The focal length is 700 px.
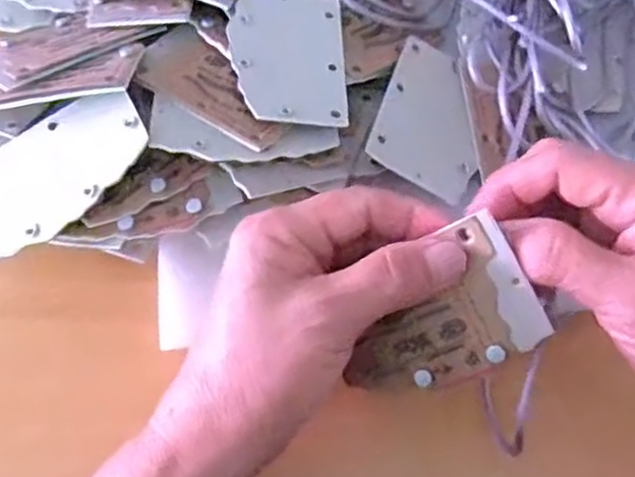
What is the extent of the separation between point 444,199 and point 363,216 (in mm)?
78

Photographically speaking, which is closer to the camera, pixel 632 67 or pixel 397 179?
pixel 397 179

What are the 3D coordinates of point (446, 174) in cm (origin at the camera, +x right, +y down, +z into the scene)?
(6.1, -3.1, 33.4)

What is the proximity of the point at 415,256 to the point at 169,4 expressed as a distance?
0.618ft

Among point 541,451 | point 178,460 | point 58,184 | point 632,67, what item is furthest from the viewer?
point 632,67

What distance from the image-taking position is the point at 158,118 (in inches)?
12.07

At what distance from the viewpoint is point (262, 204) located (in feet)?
1.037

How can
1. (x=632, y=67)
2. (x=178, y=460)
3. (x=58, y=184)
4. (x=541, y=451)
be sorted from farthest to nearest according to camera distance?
(x=632, y=67) > (x=541, y=451) > (x=58, y=184) > (x=178, y=460)

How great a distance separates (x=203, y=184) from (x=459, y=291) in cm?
12.3

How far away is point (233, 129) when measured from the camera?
12.11 inches

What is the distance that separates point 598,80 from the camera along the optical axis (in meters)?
0.372

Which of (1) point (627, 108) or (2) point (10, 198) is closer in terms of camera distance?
(2) point (10, 198)

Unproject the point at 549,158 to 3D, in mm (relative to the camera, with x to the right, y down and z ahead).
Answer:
(84, -29, 253)

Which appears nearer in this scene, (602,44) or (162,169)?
(162,169)

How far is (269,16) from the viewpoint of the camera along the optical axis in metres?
0.341

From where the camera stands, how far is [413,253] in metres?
0.249

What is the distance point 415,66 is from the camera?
357 mm

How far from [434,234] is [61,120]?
17.7 cm

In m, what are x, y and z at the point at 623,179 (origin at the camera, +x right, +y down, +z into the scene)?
(0.106, -0.021, 0.244)

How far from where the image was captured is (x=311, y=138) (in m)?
0.316

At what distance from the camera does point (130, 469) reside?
236 millimetres

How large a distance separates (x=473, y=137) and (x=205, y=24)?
5.75 inches

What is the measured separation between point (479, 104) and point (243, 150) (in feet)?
0.430
